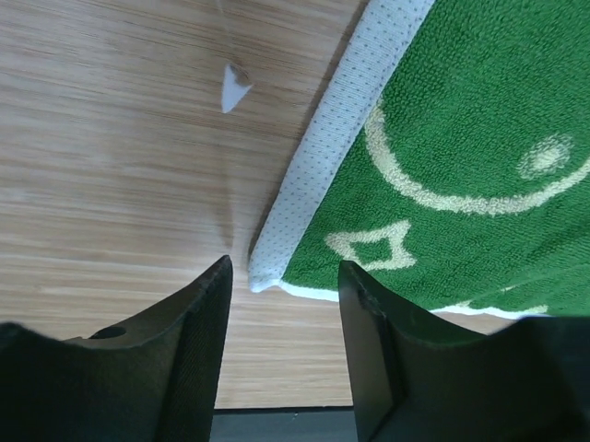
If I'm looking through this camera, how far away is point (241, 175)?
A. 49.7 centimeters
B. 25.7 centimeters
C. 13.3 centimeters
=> C
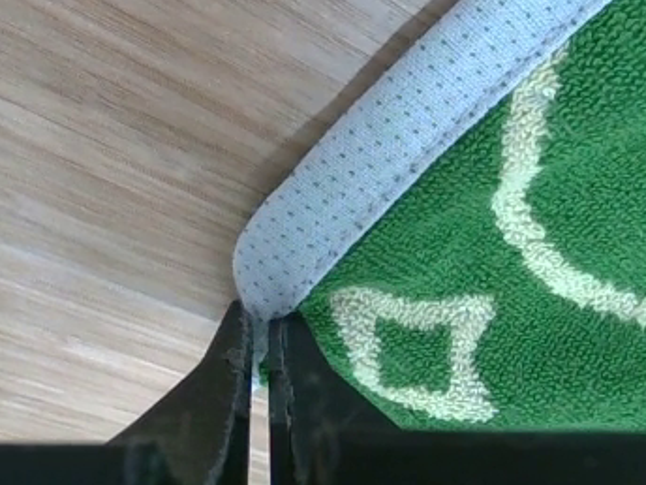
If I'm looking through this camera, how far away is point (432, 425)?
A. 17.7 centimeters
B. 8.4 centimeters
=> A
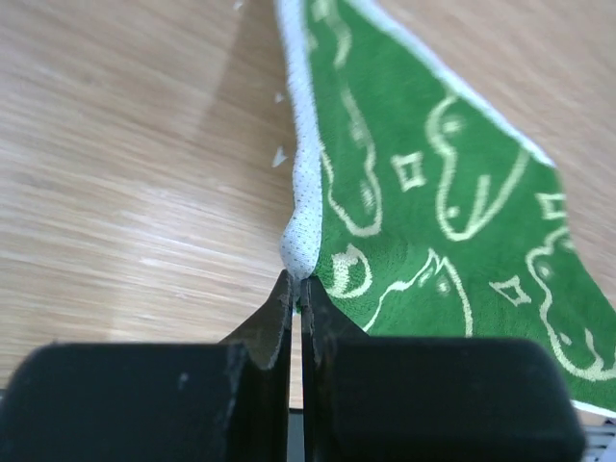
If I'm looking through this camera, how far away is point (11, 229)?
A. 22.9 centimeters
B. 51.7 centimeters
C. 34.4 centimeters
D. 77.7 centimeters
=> A
